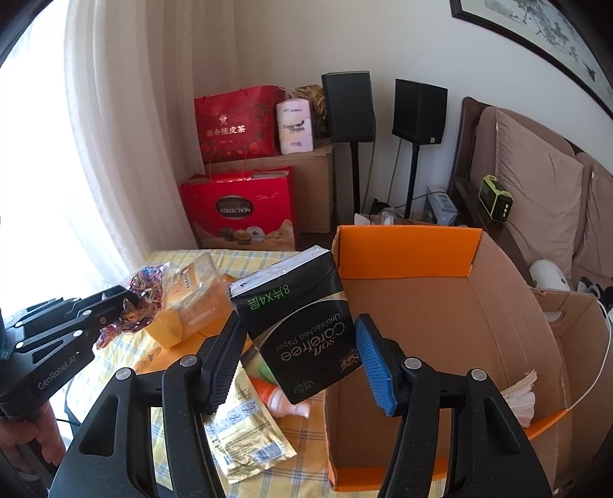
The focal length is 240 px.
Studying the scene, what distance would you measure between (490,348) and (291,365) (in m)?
0.301

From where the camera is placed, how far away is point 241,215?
638mm

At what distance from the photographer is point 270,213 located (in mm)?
625

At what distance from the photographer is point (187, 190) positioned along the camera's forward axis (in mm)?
604

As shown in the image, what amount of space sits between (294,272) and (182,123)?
67.9 cm

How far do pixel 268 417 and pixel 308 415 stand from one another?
39 millimetres

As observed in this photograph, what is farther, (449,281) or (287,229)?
(287,229)

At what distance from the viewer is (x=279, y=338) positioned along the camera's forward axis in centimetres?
10.1

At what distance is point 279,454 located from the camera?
0.158 m

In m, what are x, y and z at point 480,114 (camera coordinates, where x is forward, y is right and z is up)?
(0.602, 0.711, 0.556)

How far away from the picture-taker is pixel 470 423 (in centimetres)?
4.3

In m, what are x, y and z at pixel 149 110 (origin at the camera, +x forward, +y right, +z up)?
(0.364, -0.330, 0.315)

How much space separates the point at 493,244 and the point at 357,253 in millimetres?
215

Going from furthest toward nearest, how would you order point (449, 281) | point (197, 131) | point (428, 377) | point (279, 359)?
point (197, 131) → point (449, 281) → point (279, 359) → point (428, 377)

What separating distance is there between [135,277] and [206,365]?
0.430ft

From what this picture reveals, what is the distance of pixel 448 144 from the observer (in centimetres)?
76.9

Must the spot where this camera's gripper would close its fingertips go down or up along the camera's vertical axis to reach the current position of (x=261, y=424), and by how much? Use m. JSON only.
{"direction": "down", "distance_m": 0.124}

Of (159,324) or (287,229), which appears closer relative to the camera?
(159,324)

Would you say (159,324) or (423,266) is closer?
(159,324)

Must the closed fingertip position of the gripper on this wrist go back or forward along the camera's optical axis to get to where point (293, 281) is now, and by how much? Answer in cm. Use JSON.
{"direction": "back", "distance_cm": 2.8}

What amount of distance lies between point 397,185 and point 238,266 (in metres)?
0.801

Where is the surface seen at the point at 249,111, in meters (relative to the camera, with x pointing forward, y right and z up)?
(0.528, -0.134, 0.376)

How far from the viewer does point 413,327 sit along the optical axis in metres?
0.278

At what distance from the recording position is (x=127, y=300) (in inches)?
5.49

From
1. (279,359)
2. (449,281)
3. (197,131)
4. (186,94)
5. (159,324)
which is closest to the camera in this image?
(279,359)

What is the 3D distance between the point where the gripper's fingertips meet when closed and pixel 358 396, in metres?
0.161

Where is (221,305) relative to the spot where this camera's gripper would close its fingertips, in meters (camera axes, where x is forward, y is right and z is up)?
(0.151, -0.100, -0.027)
